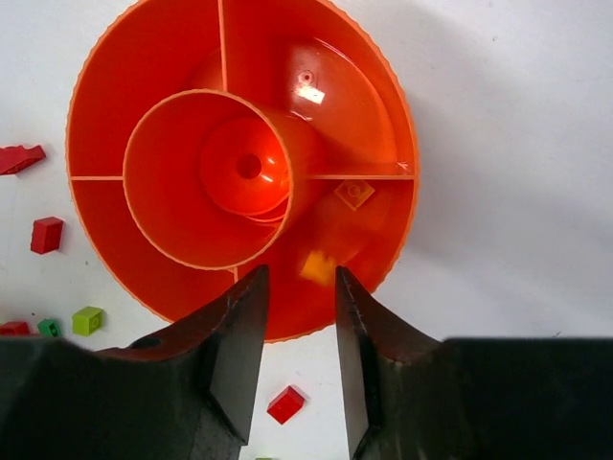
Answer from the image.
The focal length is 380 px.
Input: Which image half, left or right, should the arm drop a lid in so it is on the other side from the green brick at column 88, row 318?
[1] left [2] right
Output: 2
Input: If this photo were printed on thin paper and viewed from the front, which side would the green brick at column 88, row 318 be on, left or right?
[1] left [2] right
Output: 1
